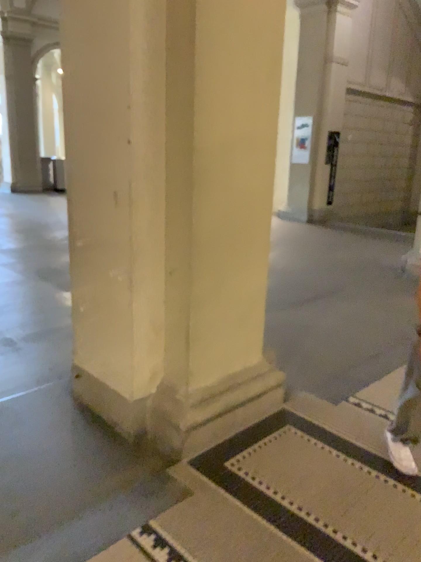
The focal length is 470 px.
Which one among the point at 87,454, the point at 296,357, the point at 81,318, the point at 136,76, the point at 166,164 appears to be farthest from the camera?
the point at 296,357

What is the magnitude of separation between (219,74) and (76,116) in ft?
2.30

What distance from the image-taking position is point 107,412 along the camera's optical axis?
2.41m

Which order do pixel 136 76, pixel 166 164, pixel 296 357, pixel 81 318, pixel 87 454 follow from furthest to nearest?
pixel 296 357 → pixel 81 318 → pixel 87 454 → pixel 166 164 → pixel 136 76

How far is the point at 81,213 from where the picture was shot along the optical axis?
2301 mm

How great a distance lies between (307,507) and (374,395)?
1.02m

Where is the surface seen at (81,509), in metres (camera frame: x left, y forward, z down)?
(0.51, 1.85, 0.90)

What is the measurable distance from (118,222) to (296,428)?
137 cm

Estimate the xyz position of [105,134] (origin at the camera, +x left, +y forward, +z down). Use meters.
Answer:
(0.46, 2.05, -0.63)

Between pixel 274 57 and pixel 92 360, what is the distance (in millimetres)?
1709

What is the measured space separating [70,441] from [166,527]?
0.75 metres

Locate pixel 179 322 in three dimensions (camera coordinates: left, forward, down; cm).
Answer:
(14, 216, 20)

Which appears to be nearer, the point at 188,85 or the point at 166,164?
the point at 188,85

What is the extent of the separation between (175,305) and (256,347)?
0.61 metres

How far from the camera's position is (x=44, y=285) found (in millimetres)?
4609

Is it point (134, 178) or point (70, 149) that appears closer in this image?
point (134, 178)

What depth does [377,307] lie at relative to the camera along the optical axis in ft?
14.6

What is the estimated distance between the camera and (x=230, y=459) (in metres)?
2.17

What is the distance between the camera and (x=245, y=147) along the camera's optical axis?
84.9 inches

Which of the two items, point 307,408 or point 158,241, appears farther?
point 307,408

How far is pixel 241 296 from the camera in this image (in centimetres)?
235

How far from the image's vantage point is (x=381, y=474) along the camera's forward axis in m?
2.08

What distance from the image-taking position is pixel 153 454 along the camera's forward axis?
7.21 ft
